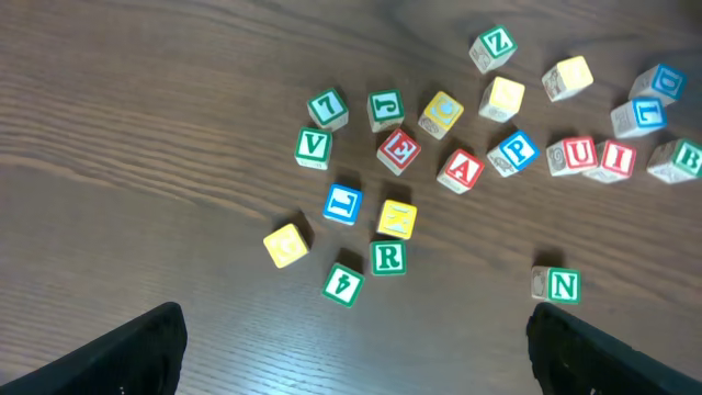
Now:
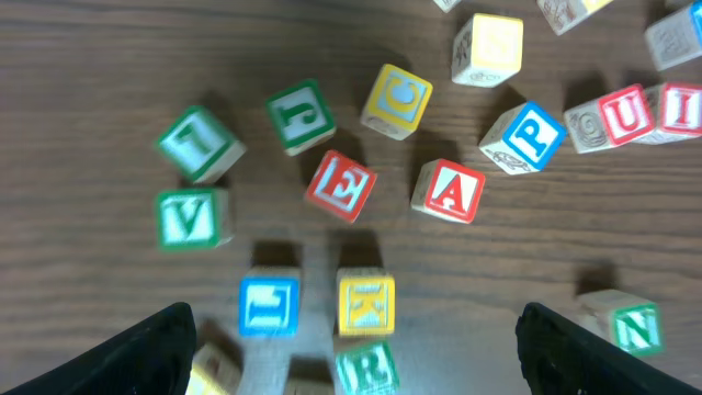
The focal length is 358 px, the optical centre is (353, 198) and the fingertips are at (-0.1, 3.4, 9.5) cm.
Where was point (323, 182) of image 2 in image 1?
[390, 144]
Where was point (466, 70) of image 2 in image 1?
[486, 106]
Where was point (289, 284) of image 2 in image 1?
[357, 194]
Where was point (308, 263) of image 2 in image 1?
[367, 195]
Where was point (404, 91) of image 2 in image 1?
[447, 107]
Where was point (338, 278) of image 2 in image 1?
[384, 203]
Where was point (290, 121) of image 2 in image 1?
[380, 108]
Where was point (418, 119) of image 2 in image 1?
[452, 123]
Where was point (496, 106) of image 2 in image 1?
[503, 134]
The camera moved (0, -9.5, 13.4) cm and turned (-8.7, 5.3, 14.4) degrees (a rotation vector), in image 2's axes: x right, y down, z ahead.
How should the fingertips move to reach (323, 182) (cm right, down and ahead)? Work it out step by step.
Match in image 1: (390, 144)
Lens distortion: small
With the camera's turn undone = (390, 144) rotated by (8.7, -5.3, -14.4) degrees = (336, 84)
Parallax in y = 84 - 182 = -98 px
Pixels from centre = 84 - 198 = -114 px
Depth = (focal length * move down - pixels from centre * move ahead) / parallax = (358 * (-9.5) - (-114) * 13.4) / (-98) = (-3401 - (-1527.6)) / (-98) = -1873.4 / (-98) = 19.1 cm
Right of the camera = (x - centre x) * depth / focal length = (323 - 353) * 19.1 / 358 = -1.6 cm
Down from the camera = (y - centre y) * depth / focal length = (182 - 198) * 19.1 / 358 = -0.9 cm
Offset = (right, down, depth) - fingertips = (-1.6, -0.9, 19.1) - (-0.1, 3.4, 9.5) = (-1.5, -4.3, 9.6) cm
If I closed now, would that point be between the fingertips? no
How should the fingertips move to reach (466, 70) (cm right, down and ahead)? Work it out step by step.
Match in image 1: (486, 106)
Lens distortion: small
With the camera's turn undone = (486, 106) rotated by (8.7, -5.3, -14.4) degrees = (422, 21)
Parallax in y = 21 - 70 = -49 px
Pixels from centre = 21 - 198 = -177 px
Depth = (focal length * move down - pixels from centre * move ahead) / parallax = (358 * (-9.5) - (-177) * 13.4) / (-49) = (-3401 - (-2371.8)) / (-49) = -1029.2 / (-49) = 21.0 cm
Right of the camera = (x - centre x) * depth / focal length = (466 - 353) * 21.0 / 358 = 6.6 cm
Down from the camera = (y - centre y) * depth / focal length = (70 - 198) * 21.0 / 358 = -7.5 cm
Offset = (right, down, depth) - fingertips = (6.6, -7.5, 21.0) - (-0.1, 3.4, 9.5) = (6.7, -10.9, 11.5) cm
If I closed now, would that point be between the fingertips? no
